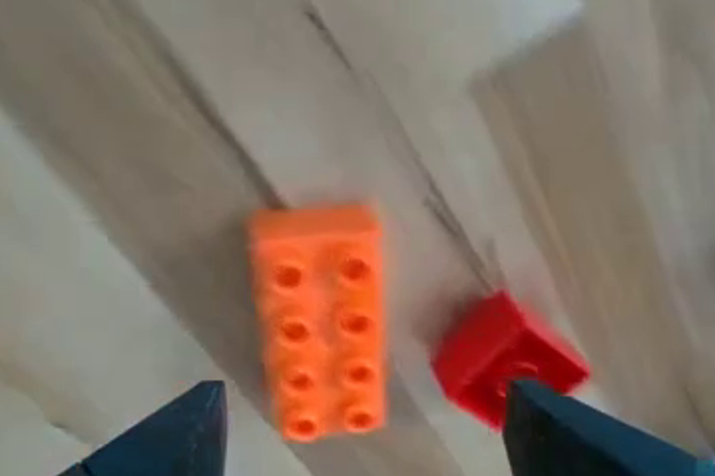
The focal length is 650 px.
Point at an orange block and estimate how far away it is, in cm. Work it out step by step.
Location: (315, 323)
Edges: (312, 205), (332, 435)
Size in pixels = √((332 - 312)² + (435 - 205)²) = 231 px
Real size ≈ 6.5 cm
Depth = focal length × real size / size in pixels = 650 × 6.5 / 231 = 18.3 cm
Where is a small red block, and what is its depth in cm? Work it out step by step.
Location: (508, 357)
Edges: (464, 410), (545, 323)
Size in pixels = √((545 - 464)² + (410 - 323)²) = 119 px
Real size ≈ 3.4 cm
Depth = focal length × real size / size in pixels = 650 × 3.4 / 119 = 18.6 cm
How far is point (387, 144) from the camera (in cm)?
16.8
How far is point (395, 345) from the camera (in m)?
0.201
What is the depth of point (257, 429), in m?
0.211
